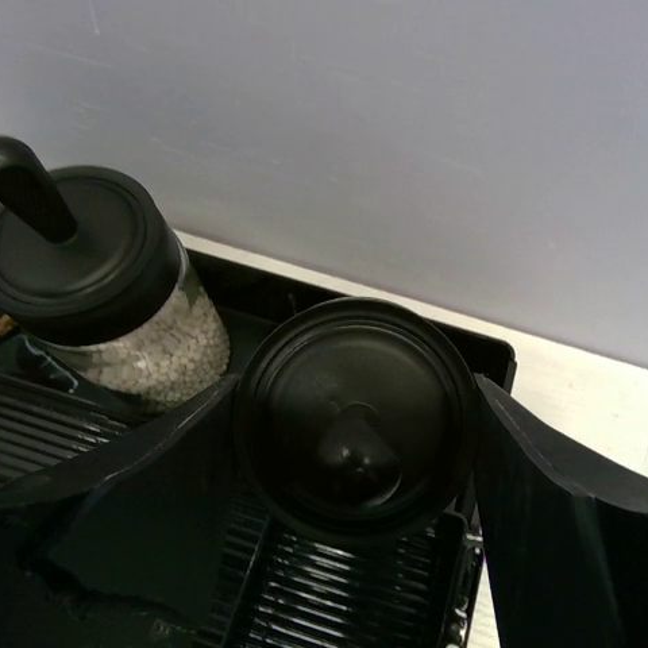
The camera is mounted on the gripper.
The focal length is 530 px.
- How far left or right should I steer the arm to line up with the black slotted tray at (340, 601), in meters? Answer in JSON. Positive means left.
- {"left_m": 0.011}
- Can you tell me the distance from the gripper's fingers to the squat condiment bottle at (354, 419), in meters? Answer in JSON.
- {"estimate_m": 0.032}
